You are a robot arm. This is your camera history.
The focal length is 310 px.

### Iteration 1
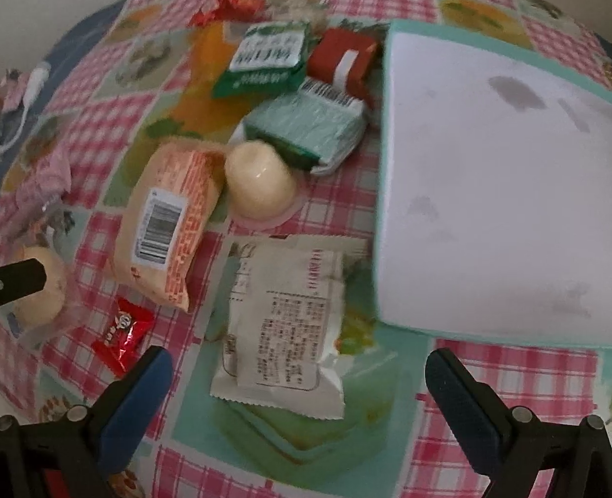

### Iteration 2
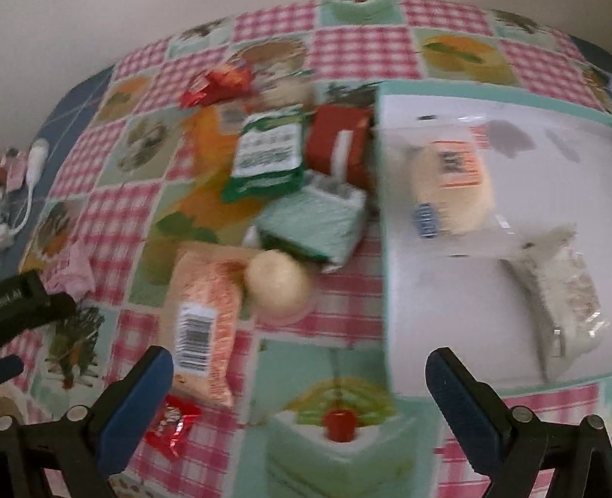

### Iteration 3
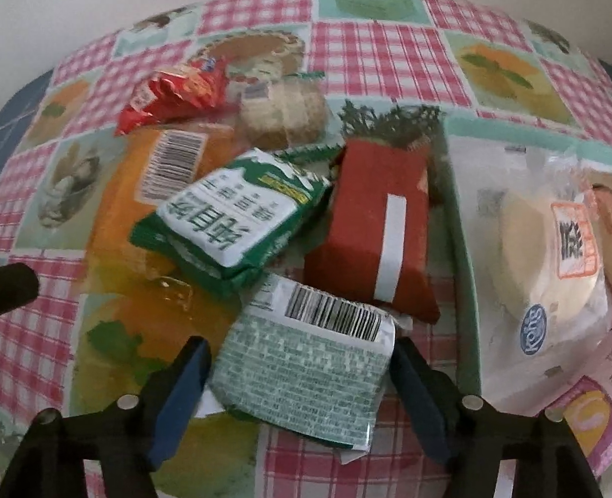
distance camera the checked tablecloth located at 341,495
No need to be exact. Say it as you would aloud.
Nine centimetres
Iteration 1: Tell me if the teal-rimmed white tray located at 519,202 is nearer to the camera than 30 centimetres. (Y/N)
Y
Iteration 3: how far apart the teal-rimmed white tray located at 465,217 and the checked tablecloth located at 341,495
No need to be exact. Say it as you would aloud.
Twelve centimetres
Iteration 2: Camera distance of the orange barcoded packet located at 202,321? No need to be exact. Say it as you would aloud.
Sixteen centimetres
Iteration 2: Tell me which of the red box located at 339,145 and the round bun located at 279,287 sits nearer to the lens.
The round bun
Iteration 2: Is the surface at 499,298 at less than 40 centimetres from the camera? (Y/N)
Y
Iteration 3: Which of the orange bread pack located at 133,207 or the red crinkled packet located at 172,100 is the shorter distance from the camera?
The orange bread pack
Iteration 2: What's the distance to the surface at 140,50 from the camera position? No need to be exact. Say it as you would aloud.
Forty centimetres
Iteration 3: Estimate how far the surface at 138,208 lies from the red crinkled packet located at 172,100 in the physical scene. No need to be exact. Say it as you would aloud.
Nine centimetres
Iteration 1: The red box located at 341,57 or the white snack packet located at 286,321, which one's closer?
The white snack packet
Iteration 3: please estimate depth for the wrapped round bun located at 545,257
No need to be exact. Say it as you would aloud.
Nine centimetres
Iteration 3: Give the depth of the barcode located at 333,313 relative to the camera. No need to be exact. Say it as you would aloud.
Ten centimetres
